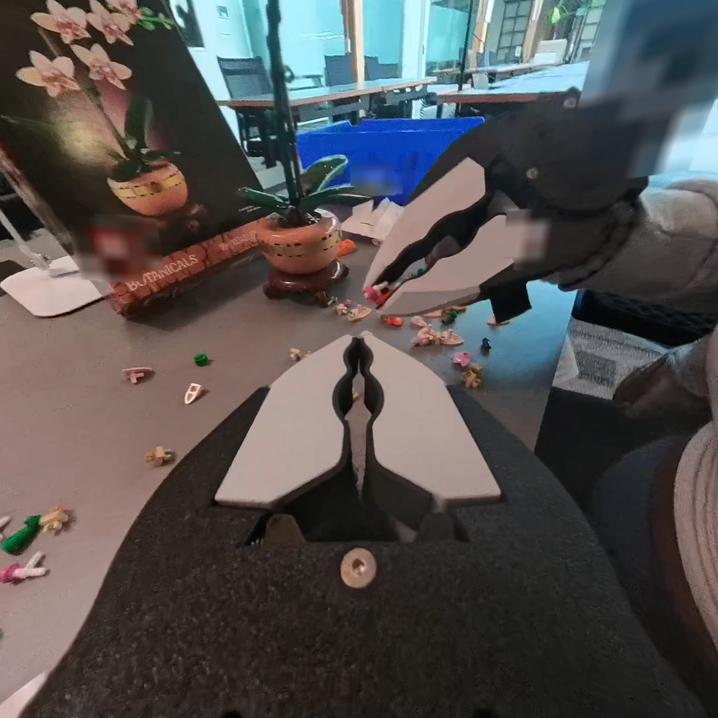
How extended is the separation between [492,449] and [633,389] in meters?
0.368

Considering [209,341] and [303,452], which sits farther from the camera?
[209,341]

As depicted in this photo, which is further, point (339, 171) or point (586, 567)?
point (339, 171)

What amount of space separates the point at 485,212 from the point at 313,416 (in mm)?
156

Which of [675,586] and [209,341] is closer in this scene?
[675,586]

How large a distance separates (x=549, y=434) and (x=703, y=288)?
174 millimetres

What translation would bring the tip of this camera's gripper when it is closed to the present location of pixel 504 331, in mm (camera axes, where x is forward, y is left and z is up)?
(119, -127, 16)

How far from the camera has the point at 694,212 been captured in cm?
18.4

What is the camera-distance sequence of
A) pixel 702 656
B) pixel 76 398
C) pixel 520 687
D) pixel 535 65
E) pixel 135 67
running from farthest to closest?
1. pixel 535 65
2. pixel 135 67
3. pixel 76 398
4. pixel 702 656
5. pixel 520 687

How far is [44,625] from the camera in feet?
0.436

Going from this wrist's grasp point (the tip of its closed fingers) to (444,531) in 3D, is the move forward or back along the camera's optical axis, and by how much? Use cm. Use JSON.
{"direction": "back", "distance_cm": 8.7}

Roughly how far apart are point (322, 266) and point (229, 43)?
236.19 inches

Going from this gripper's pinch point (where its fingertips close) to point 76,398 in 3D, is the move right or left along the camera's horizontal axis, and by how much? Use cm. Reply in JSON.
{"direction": "left", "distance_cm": 21.7}

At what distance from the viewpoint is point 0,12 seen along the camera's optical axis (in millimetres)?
216

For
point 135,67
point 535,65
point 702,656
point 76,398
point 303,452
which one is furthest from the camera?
point 535,65

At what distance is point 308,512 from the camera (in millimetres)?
69

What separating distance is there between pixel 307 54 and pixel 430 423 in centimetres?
608.3

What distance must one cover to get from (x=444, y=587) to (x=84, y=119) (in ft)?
1.266

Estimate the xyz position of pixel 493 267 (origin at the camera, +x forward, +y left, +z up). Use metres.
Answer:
(0.154, -0.069, 0.047)

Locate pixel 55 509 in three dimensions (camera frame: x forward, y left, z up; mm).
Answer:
(164, 165, -82)

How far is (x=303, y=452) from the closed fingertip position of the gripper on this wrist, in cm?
7.8

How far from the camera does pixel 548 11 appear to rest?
168.16 inches

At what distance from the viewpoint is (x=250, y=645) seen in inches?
1.65

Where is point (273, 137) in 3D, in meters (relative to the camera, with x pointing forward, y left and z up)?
(2.292, 0.653, 1.683)

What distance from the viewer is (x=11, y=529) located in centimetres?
16.3

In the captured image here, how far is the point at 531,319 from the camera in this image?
10.82 inches

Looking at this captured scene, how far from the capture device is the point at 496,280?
0.153 metres
